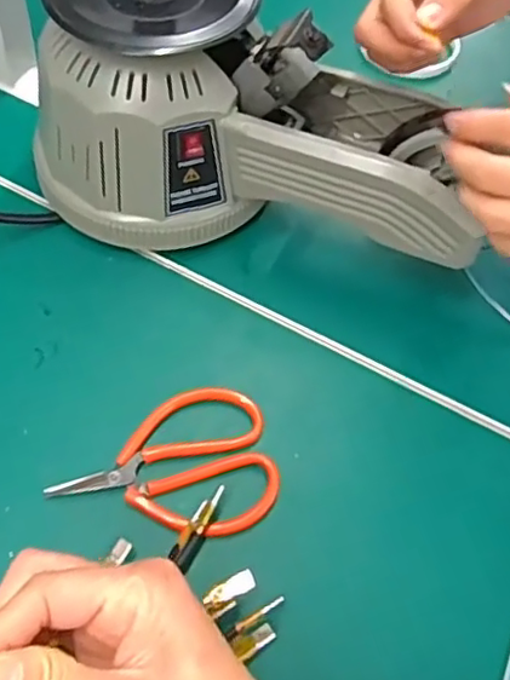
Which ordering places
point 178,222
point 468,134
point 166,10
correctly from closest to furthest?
1. point 468,134
2. point 166,10
3. point 178,222

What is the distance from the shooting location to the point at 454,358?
0.426 metres

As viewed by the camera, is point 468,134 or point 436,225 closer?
point 468,134

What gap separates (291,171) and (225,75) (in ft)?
0.210

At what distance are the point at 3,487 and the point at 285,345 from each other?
6.78 inches

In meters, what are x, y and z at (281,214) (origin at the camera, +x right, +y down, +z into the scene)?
(0.018, -0.086, 0.461)

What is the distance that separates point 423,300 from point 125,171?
0.202 metres

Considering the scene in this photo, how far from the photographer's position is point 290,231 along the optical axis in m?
0.457

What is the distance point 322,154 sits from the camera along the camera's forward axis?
1.202ft

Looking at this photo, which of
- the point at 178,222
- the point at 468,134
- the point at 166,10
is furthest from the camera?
the point at 178,222

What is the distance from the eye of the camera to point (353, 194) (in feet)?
1.235

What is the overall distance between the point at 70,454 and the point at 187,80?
210 millimetres

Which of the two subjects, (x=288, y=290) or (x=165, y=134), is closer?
(x=165, y=134)

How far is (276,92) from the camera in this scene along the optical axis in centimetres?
36.0

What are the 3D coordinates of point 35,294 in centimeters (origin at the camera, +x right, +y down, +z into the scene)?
(-13.4, -2.8, 41.5)

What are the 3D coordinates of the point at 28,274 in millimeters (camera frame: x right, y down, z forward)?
(-141, -42, 421)

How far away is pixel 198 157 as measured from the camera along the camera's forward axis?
37.8cm

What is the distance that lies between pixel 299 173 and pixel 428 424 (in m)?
0.156

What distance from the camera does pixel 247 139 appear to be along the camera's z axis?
0.371 metres

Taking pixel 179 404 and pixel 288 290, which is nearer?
pixel 179 404

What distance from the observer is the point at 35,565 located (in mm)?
260

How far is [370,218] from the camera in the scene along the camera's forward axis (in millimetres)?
388

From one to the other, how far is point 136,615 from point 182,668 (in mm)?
22
